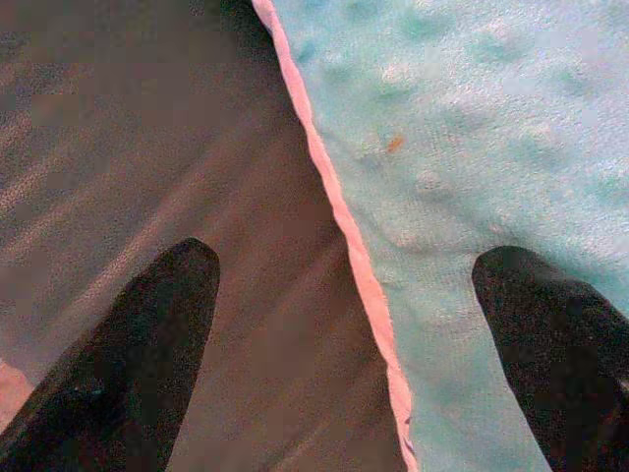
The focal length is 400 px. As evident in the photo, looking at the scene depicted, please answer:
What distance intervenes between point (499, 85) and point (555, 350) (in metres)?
0.07

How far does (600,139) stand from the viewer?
0.311 ft

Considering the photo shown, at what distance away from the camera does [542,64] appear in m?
0.10

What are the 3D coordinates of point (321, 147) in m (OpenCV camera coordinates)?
(0.003, -0.027, 0.129)

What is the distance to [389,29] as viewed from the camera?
11.2 centimetres

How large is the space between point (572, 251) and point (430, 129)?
0.147 feet

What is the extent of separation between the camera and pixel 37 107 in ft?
0.50

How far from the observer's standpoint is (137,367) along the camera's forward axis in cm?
6.0

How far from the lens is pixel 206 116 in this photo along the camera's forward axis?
16.4 centimetres

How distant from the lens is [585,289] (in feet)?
0.24

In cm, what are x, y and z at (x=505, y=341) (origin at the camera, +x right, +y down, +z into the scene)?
(4.3, 2.5, 8.8)

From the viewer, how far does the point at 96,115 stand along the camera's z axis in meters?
0.15

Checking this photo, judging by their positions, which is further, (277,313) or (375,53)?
(277,313)

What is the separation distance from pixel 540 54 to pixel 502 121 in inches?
0.75

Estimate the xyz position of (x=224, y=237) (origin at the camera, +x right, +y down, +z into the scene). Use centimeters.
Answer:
(-3.6, 0.2, 16.0)

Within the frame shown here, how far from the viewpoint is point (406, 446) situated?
0.462 ft

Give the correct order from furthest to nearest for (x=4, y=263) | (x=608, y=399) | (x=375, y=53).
(x=4, y=263) > (x=375, y=53) > (x=608, y=399)

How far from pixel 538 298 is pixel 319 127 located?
0.08m

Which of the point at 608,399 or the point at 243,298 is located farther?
the point at 243,298

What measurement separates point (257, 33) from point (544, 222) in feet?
0.47

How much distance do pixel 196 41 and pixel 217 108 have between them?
3.2 centimetres

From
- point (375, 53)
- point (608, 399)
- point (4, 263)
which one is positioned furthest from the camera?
point (4, 263)
